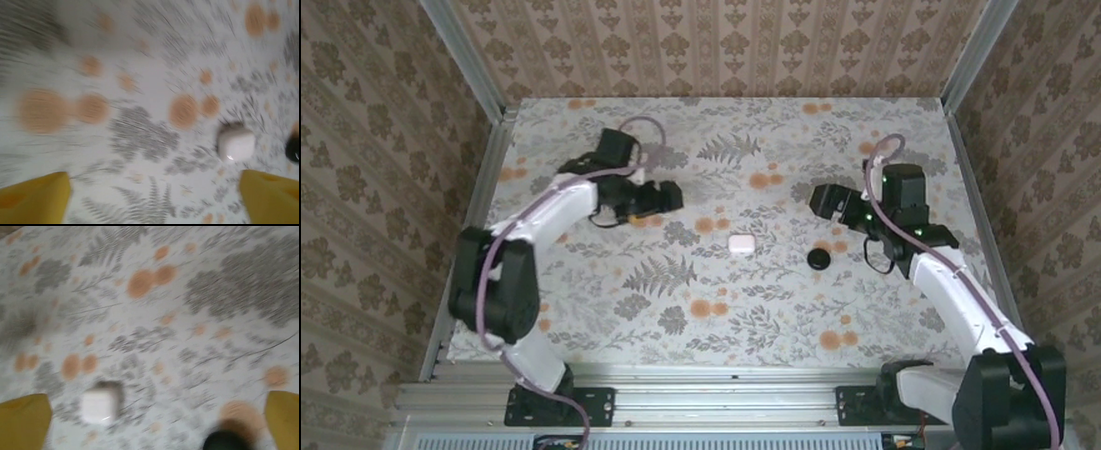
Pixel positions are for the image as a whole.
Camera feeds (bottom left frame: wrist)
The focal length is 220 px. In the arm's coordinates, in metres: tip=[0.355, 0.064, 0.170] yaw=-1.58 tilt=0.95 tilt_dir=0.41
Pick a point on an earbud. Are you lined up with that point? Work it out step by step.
Earbud: at (226, 445)
Going straight down, the gripper lands at: (236, 406)
Gap right in the image: about -0.010 m
Gap up in the image: about -0.032 m
Image right, in the arm's axes = (cos(yaw), sin(yaw)) = (cos(-1.58), sin(-1.58)) = (-0.009, -1.000)
Image up, in the arm's axes = (-sin(yaw), cos(yaw)) = (1.000, -0.009)
Move = gap right * image right + gap up * image up = -0.010 * (-0.009, -1.000) + (-0.032) * (1.000, -0.009) = (-0.032, 0.010) m
New position = tip + move = (0.355, 0.064) + (-0.032, 0.010) = (0.323, 0.074) m
Distance to move = sqrt((-0.032)^2 + 0.010^2) = 0.034 m
Lined up (within 0.02 m)? 0.034 >= 0.02, so no
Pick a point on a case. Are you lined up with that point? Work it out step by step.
Case: at (99, 405)
Going straight down, the gripper lands at: (236, 406)
Gap right in the image: about -0.160 m
Gap up in the image: about 0.006 m
Image right, in the arm's axes = (cos(yaw), sin(yaw)) = (cos(-1.58), sin(-1.58)) = (-0.009, -1.000)
Image up, in the arm's axes = (-sin(yaw), cos(yaw)) = (1.000, -0.009)
Move = gap right * image right + gap up * image up = -0.160 * (-0.009, -1.000) + 0.006 * (1.000, -0.009) = (0.007, 0.160) m
New position = tip + move = (0.355, 0.064) + (0.007, 0.160) = (0.362, 0.224) m
Distance to move = sqrt(0.007^2 + 0.160^2) = 0.160 m
Lined up (within 0.02 m)? 0.160 >= 0.02, so no
